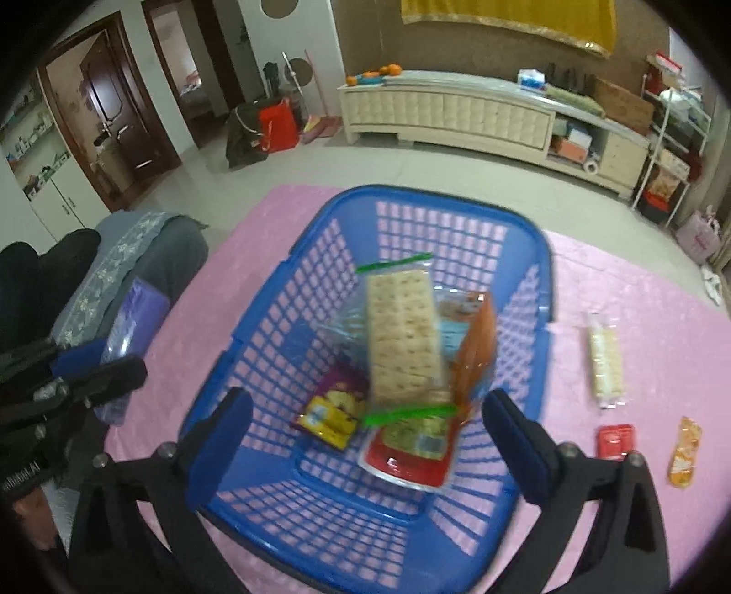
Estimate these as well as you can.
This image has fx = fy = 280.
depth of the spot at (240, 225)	17.1 inches.
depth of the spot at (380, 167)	49.3 inches.
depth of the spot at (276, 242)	15.4 inches.
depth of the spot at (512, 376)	5.9 inches.
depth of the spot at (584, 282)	11.0 inches.
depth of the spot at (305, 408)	9.1 inches.
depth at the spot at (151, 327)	4.2 inches.
